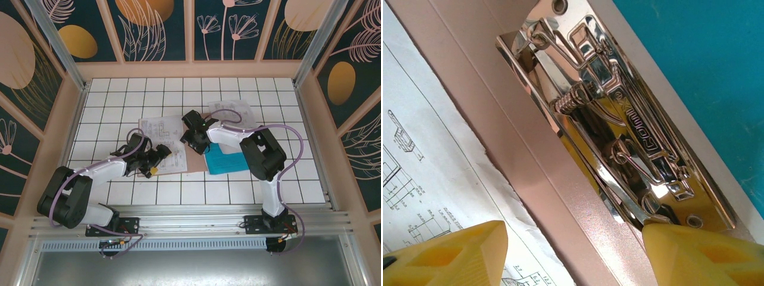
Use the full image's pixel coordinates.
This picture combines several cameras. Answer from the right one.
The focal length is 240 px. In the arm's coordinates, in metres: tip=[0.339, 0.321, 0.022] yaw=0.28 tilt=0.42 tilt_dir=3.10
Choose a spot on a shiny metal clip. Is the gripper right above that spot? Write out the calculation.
Shiny metal clip: at (616, 119)
Spot straight below the gripper: (586, 218)
Gap right in the picture ≈ 0.012 m
Gap up in the picture ≈ 0.045 m
Picture right, in the arm's axes = (cos(yaw), sin(yaw)) = (cos(0.28), sin(0.28)) = (0.961, 0.276)
Picture up, in the arm's axes = (-sin(yaw), cos(yaw)) = (-0.276, 0.961)
Move = gap right × picture right + gap up × picture up = 0.012 × (0.961, 0.276) + 0.045 × (-0.276, 0.961) = (-0.001, 0.047) m
Target = tip + move = (0.339, 0.321) + (-0.001, 0.047) = (0.338, 0.368) m
Length of the move = √((-0.001)² + 0.047²) = 0.047 m
Lined up (within 0.02 m)? 0.047 ≥ 0.02, so no
